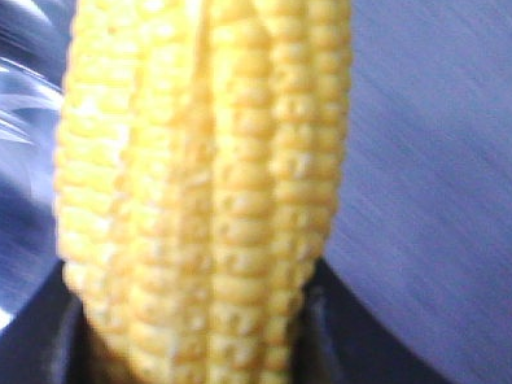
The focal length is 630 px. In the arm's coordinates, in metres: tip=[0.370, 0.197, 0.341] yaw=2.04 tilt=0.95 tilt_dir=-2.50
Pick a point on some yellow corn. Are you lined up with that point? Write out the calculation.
Yellow corn: pixel (210, 107)
Spot straight below the gripper: (173, 278)
Gap right in the picture ~ 0.017 m
Gap up in the picture ~ 0.006 m
Picture right, in the arm's axes = (cos(yaw), sin(yaw)) = (cos(2.04), sin(2.04)) = (-0.452, 0.892)
Picture up, in the arm's axes = (-sin(yaw), cos(yaw)) = (-0.892, -0.452)
Move = gap right * picture right + gap up * picture up = 0.017 * (-0.452, 0.892) + 0.006 * (-0.892, -0.452) = (-0.013, 0.012) m
Target = tip + move = (0.370, 0.197) + (-0.013, 0.012) = (0.357, 0.209) m
Distance to move = sqrt((-0.013)**2 + 0.012**2) = 0.018 m
Lined up (within 0.02 m)? 0.018 < 0.02, so yes
